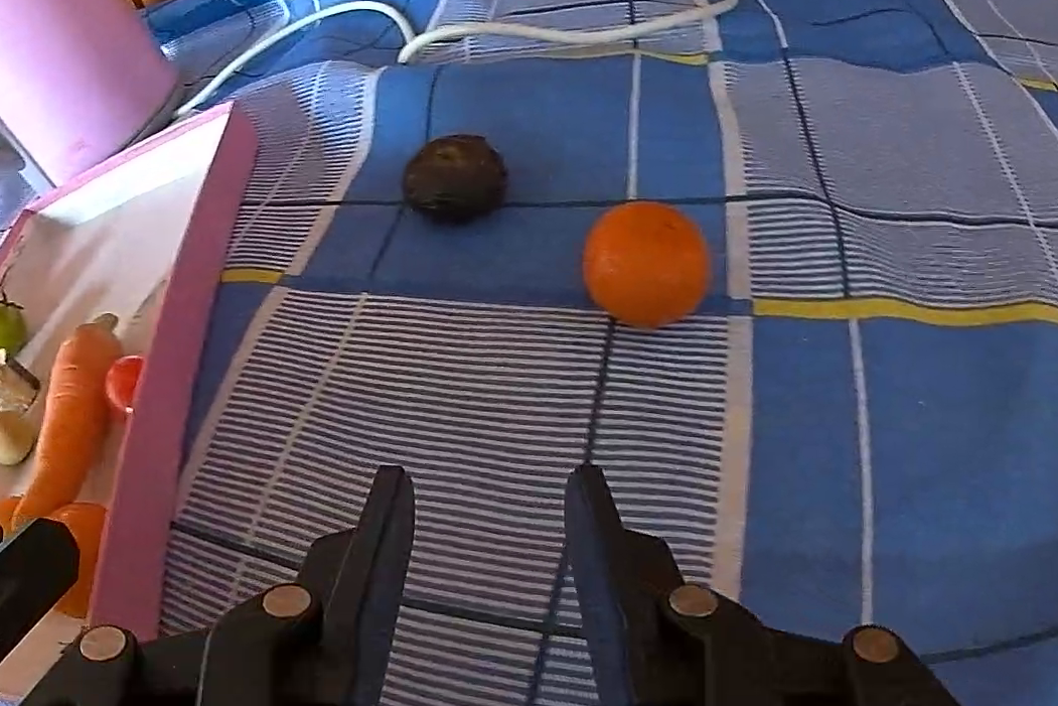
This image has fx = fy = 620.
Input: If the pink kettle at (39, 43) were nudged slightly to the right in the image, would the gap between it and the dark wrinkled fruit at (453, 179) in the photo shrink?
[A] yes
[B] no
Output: [A] yes
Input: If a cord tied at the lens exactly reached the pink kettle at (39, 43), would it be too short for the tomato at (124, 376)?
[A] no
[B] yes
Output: [A] no
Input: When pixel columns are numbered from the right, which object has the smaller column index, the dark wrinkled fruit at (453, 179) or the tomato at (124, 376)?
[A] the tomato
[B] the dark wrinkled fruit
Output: [B] the dark wrinkled fruit
